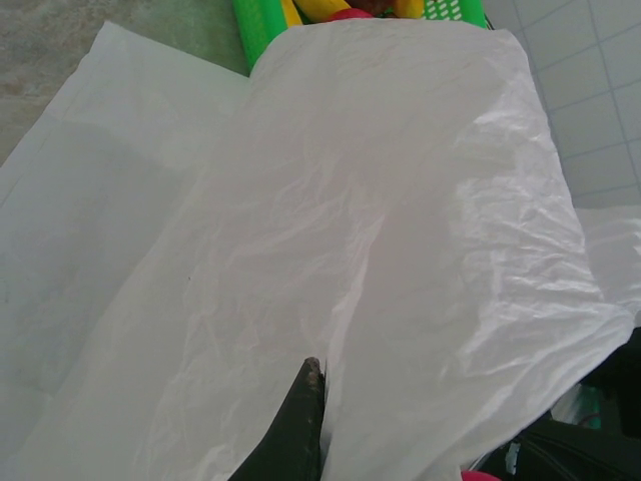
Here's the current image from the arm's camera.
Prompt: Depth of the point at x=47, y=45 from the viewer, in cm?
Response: Estimated at 25.8 cm.

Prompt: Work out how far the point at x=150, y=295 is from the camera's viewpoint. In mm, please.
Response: I'd say 264 mm.

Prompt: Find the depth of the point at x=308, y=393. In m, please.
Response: 0.073 m or so.

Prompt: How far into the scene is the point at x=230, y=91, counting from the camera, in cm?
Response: I'd estimate 33.0 cm.

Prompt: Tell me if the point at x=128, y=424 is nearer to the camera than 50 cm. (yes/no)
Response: Yes

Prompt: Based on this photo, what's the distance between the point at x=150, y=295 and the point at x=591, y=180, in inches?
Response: ~25.8 in

